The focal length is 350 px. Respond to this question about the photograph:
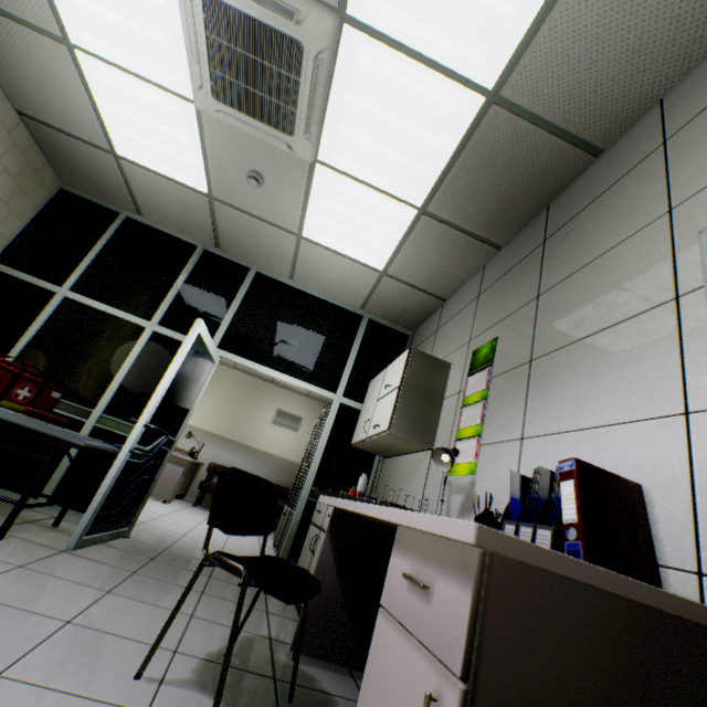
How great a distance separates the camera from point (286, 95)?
2.47 m

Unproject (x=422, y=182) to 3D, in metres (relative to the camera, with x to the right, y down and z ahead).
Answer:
(0.55, -1.37, 2.83)

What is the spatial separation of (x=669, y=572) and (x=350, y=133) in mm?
2965

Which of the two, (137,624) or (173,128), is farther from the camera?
(173,128)

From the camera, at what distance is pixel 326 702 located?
1.70m

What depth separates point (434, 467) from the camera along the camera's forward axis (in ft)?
9.12

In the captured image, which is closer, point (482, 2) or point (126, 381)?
point (482, 2)

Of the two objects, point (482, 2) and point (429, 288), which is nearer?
point (482, 2)

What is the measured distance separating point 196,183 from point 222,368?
640 centimetres

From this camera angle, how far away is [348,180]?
303cm

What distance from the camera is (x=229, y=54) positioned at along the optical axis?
7.70 ft

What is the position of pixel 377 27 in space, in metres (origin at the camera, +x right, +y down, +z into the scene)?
(0.14, -1.88, 2.03)

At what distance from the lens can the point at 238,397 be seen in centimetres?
923

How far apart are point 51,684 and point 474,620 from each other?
1489 mm

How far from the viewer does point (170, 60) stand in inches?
101

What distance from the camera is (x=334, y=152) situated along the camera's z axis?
9.29ft

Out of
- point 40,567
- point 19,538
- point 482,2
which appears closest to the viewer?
point 482,2

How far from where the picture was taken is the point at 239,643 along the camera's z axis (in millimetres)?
1993

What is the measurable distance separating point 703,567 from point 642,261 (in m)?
1.25

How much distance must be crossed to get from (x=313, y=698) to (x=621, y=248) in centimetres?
268

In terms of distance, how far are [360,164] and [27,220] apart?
13.2ft

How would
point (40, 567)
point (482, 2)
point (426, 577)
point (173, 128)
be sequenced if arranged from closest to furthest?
point (426, 577) → point (482, 2) → point (40, 567) → point (173, 128)

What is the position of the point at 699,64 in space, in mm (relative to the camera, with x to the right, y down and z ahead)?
(1725, -1439, 1761)
